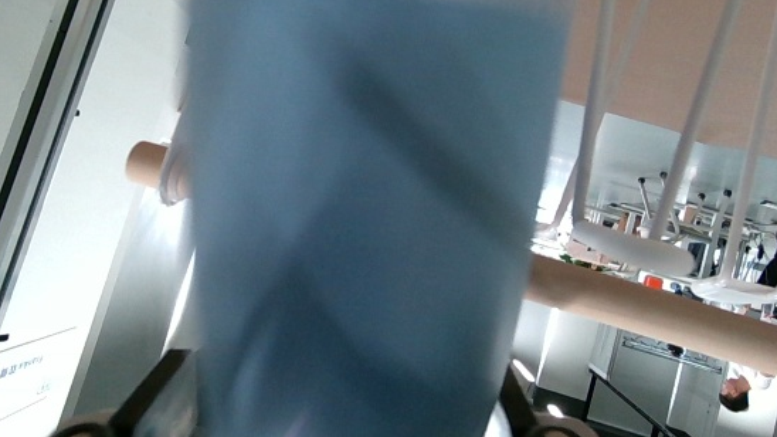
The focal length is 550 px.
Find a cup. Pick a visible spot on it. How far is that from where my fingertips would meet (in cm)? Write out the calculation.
Where the fingertips would meet: pixel (338, 367), depth ~ 16.4 cm
Cup: pixel (369, 240), depth ~ 11.3 cm
Forward = object depth - fingertip depth = 11.3 - 16.4 = -5.1 cm
Right of the fingertips ~ 1.0 cm
Down from the fingertips ~ -4.6 cm
Distance = sqrt(forward**2 + right**2 + down**2) = sqrt((-5.1)**2 + 1.0**2 + (-4.6)**2) = 6.9 cm
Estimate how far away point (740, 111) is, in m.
0.443
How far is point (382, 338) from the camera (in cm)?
11.5
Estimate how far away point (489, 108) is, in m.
0.107
